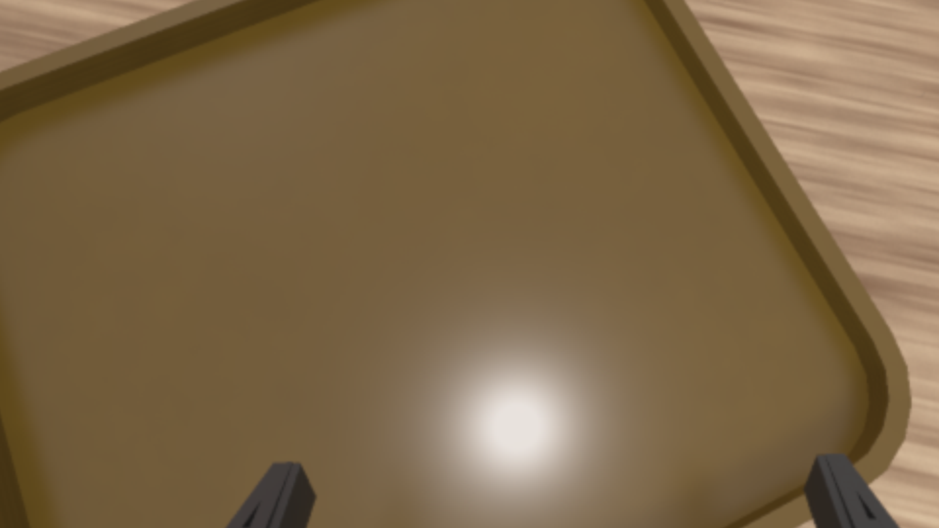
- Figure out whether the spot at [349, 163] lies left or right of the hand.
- left
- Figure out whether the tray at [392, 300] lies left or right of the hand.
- left
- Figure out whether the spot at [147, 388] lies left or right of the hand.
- left
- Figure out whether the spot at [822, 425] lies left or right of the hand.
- right
